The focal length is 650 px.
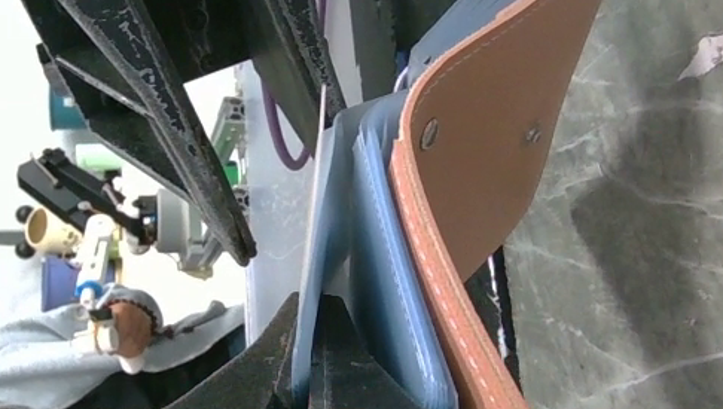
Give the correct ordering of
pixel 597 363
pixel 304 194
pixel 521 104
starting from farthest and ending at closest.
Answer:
1. pixel 304 194
2. pixel 597 363
3. pixel 521 104

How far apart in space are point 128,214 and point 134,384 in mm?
279

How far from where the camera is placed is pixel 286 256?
0.61 m

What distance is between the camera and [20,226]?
2.57 metres

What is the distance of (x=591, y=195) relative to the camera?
8.99 inches

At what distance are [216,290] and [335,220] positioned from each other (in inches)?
42.30

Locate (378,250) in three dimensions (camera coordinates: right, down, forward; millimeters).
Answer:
(3, 7, 104)

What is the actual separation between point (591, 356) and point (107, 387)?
37.89 inches

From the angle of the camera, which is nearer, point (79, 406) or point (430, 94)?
point (430, 94)

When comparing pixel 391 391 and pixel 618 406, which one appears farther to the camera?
pixel 618 406

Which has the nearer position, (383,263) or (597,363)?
(383,263)

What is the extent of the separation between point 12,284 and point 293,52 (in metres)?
2.78

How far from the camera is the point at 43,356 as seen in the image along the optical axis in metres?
0.97

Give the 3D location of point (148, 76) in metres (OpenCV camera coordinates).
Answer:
(-0.045, -0.027, 0.136)

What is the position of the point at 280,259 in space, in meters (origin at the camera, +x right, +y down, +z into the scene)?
(-0.080, 0.054, 0.627)

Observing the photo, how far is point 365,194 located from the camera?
0.367ft

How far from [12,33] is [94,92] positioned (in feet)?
9.85

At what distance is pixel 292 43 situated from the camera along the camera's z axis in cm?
14.4

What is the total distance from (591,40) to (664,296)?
0.09m

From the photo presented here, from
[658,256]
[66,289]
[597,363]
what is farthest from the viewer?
[66,289]

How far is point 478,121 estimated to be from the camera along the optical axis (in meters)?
0.14

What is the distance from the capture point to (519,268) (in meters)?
0.27

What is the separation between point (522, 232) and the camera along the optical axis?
26.6 centimetres
